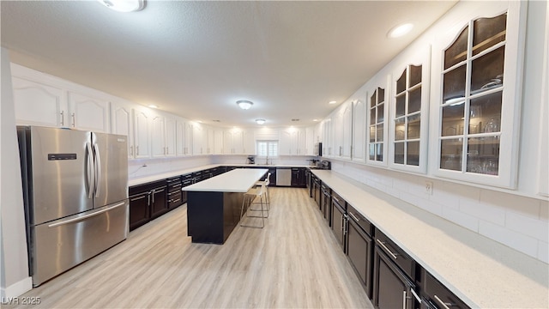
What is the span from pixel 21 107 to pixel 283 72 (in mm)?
3013

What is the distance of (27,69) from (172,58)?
1.82m

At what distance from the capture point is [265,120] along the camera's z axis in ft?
18.5

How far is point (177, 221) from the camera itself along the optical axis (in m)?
3.70

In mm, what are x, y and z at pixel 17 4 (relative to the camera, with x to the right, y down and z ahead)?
(-1729, -1007, 1223)

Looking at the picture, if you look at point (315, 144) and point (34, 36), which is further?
point (315, 144)

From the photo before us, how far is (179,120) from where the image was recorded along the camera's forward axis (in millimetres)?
5125

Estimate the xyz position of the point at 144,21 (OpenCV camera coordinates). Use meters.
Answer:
(-0.96, -0.99, 1.35)

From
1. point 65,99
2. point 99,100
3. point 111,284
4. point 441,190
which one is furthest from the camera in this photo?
point 99,100

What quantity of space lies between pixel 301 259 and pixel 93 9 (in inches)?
123

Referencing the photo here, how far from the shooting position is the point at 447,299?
87cm

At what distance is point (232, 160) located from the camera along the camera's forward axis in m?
7.89

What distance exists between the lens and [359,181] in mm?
3301

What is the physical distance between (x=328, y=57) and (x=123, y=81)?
2.78m

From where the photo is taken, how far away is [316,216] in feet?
12.9

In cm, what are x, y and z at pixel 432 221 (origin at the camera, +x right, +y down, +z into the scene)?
(129, 55, 148)

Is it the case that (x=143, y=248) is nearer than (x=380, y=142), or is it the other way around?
(x=380, y=142)

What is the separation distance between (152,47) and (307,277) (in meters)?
2.87

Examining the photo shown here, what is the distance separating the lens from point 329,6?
120cm

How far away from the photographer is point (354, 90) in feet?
9.41

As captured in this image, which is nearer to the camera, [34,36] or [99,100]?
[34,36]

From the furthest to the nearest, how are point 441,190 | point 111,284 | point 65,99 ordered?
point 65,99, point 111,284, point 441,190

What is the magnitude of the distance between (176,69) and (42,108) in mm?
1740
